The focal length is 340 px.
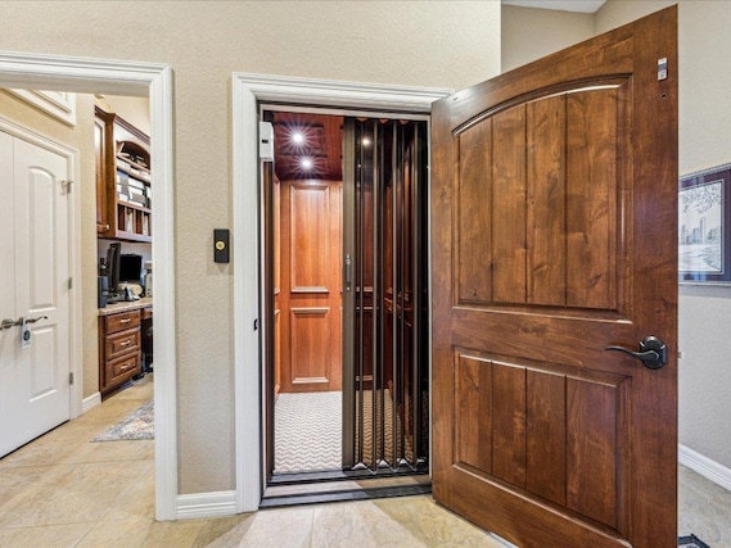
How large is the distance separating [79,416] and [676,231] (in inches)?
159

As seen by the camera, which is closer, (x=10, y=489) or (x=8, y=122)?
(x=10, y=489)

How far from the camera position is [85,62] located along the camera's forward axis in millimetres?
1576

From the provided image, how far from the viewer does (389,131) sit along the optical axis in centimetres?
204

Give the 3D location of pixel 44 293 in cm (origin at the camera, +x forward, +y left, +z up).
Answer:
(261, 237, -14)

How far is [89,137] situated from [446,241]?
10.9 ft

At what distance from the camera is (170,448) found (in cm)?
162

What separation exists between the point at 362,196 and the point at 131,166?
3.57 meters

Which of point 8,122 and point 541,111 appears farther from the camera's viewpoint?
point 8,122

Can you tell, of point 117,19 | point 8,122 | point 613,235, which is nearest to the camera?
point 613,235

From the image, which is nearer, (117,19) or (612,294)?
(612,294)

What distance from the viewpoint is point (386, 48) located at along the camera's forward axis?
1.72 metres

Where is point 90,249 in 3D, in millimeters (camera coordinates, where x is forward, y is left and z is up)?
(3070, 2400, 213)

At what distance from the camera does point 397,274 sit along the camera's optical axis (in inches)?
83.1

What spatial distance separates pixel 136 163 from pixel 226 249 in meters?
3.57

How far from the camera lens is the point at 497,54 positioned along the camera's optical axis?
1788 mm

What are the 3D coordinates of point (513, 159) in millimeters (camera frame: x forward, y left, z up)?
(1447, -635, 490)

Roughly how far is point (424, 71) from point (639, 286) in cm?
139

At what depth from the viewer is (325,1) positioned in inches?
66.7

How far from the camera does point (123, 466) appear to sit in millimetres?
2113

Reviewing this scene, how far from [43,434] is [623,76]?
400 centimetres

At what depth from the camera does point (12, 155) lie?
2.37m

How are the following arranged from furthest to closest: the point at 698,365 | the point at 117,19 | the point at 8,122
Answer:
the point at 8,122 > the point at 698,365 > the point at 117,19
